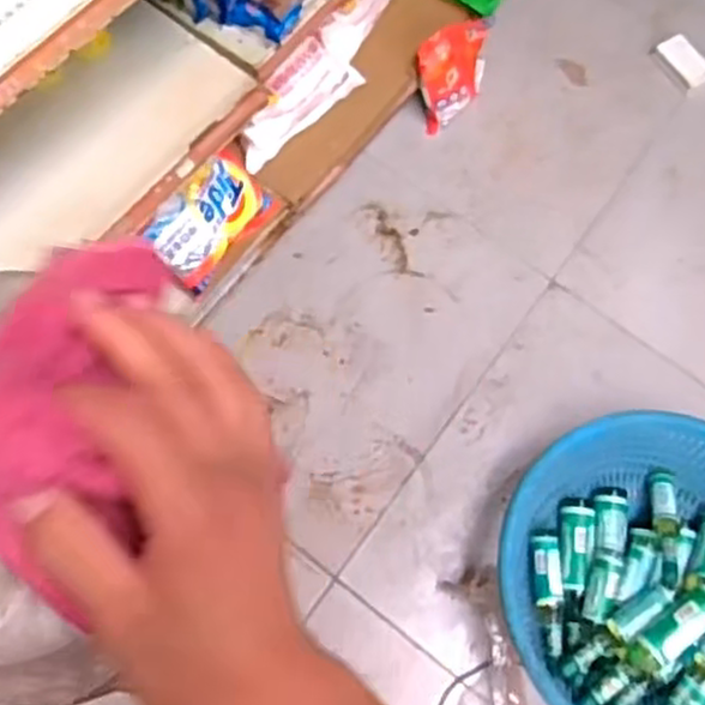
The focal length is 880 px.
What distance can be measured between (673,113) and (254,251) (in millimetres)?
799

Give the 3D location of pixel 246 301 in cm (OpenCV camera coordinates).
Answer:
(-17.4, -8.6, 144.6)

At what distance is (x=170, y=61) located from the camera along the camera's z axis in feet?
3.516

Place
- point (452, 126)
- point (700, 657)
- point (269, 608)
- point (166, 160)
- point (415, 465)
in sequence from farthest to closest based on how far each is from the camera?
point (452, 126) → point (415, 465) → point (700, 657) → point (166, 160) → point (269, 608)

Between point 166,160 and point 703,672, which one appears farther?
point 703,672

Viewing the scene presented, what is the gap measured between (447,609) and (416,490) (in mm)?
171

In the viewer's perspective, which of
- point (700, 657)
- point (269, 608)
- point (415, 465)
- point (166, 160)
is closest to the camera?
point (269, 608)

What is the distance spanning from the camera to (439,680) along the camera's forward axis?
1.265 m

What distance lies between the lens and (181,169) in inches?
40.94

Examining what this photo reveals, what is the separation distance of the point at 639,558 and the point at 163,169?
0.824 meters

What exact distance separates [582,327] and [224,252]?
585 mm

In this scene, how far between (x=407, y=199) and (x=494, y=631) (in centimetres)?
68.0

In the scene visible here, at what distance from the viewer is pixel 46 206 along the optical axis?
100.3 centimetres

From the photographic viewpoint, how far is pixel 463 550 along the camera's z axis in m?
1.319

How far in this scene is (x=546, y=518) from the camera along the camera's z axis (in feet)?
4.274

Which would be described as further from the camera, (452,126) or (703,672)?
(452,126)

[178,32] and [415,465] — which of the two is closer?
[178,32]

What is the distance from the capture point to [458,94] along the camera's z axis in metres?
1.468

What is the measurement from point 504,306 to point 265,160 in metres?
0.451

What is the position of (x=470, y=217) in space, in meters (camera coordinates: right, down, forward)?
(0.201, -0.230, 1.466)

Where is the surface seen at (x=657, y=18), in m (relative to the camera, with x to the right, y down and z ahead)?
(0.581, -0.635, 1.589)

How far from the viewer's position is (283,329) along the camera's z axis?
1412 millimetres

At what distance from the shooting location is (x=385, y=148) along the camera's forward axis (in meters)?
1.488
